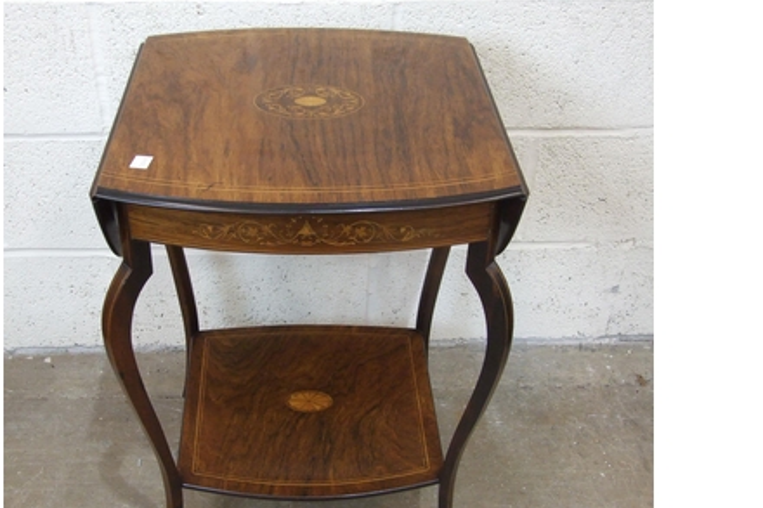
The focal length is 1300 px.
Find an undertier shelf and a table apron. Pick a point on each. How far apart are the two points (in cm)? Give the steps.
Undertier shelf: pixel (307, 413), depth ≈ 189.1 cm
Table apron: pixel (311, 227), depth ≈ 148.8 cm
Offset in the image plane ≈ 25.0 cm
Depth offset = 189.1 − 148.8 = 40.3 cm
Straight-line distance = √(offset in the image plane² + depth offset²) = √(25.0² + 40.3²) = 47.4 cm
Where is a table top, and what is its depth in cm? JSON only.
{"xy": [307, 125], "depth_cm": 159.5}
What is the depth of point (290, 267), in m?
2.171
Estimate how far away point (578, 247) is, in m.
2.175
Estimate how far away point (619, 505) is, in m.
1.983
